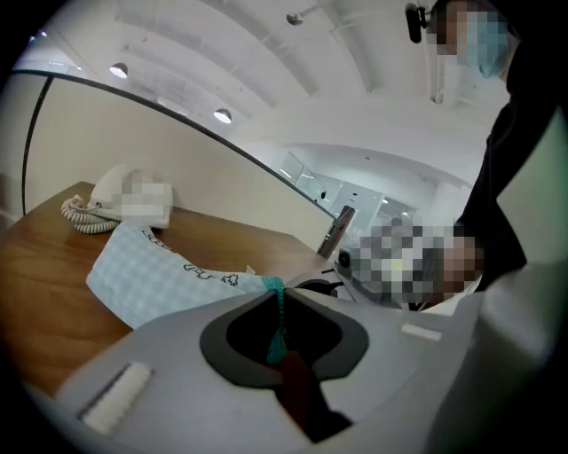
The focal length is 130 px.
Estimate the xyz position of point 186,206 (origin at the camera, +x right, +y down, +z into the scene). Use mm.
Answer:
(-318, -62, 393)

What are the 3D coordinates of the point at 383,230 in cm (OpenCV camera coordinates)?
(11.1, 0.6, 12.5)

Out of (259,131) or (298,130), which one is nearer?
(298,130)

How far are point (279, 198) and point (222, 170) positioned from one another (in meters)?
0.31

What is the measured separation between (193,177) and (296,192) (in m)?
0.51

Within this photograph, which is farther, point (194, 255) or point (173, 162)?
point (173, 162)

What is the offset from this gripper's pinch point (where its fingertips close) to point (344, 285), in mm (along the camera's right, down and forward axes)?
(60, 13, 19)

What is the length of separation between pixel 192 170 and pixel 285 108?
163.02 inches

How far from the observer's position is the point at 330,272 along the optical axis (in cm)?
15.7

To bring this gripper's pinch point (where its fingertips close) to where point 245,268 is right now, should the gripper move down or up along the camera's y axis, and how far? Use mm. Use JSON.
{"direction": "down", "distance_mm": 43}

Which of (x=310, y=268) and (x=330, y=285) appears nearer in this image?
(x=330, y=285)

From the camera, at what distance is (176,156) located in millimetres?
309

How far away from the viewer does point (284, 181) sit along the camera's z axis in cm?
63.6

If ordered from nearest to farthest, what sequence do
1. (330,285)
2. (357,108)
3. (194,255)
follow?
(330,285) → (194,255) → (357,108)

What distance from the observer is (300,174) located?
14.852 feet

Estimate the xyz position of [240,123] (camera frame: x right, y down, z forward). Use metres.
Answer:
(-1.497, -3.725, 4.129)

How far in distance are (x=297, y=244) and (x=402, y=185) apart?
3773 mm

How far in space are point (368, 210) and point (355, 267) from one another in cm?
397.4

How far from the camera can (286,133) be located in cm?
309.5

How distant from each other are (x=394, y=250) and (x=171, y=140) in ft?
1.72

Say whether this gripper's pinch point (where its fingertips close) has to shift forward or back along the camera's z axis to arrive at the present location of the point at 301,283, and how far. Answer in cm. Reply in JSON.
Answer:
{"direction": "forward", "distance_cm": 3.9}

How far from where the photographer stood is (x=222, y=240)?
34.7 centimetres

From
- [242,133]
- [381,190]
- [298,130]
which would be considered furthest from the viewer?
[242,133]

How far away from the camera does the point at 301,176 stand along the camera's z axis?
455.0 cm

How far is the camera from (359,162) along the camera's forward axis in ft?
10.08

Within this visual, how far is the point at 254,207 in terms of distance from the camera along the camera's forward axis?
0.58m

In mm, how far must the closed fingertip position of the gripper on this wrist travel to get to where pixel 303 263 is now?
398
